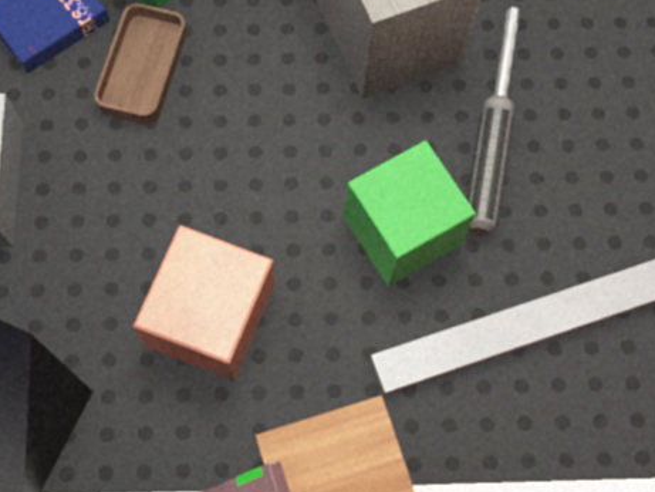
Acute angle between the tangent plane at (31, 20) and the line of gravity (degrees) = 90 degrees
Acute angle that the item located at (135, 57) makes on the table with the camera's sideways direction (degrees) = 76 degrees
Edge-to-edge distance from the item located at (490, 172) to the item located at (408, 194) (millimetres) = 6 millimetres
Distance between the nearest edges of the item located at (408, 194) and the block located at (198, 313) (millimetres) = 52 millimetres
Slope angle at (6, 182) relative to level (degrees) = 90 degrees
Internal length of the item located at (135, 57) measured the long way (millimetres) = 64 millimetres
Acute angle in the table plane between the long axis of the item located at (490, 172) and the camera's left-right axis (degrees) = 79 degrees
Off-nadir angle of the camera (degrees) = 20 degrees
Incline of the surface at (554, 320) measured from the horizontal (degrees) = 0 degrees
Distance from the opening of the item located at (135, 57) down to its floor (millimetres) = 9 millimetres
